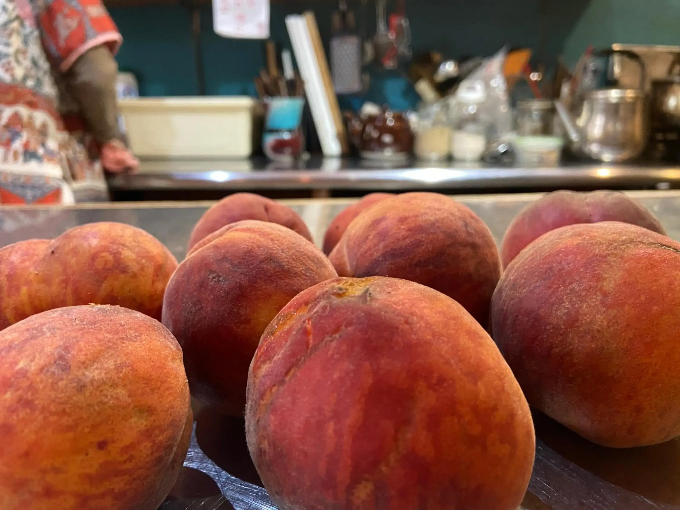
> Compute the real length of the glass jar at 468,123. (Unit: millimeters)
191 mm.
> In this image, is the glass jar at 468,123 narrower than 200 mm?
Yes.
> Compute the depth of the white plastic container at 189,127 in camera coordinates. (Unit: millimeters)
1749 mm.
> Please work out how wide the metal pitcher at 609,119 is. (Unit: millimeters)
225 mm.
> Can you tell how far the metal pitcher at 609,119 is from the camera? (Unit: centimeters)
161.3 cm.
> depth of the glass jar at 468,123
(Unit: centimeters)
174.0 cm.
